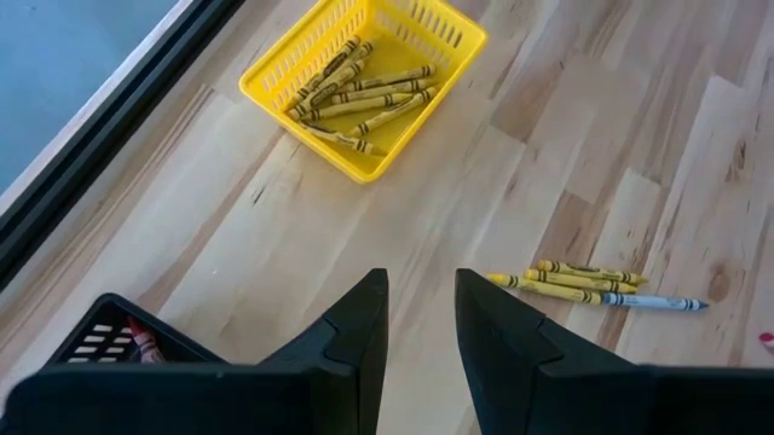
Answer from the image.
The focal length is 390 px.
Query: How far should the fingers shift up or down, in the wrist frame, to be in line with the yellow bin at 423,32 (inches)?
Result: Up: 3.6 inches
Query: quick one: wrist camera frame, up or down for the fingers to point at the pink crayon at 143,337
Result: Down
Query: How much lateral travel brings the tool tip in line with the pink crayon at 143,337 (inches)?
Result: Left: 6.4 inches
Query: What is the forward (approach-axis) distance from the jaw tips to the pink crayon at 143,337 (inches)?
Result: 4.1 inches
Query: How much more forward travel do the fingers need to be level with the yellow bin (inches)?
Result: 10.1 inches
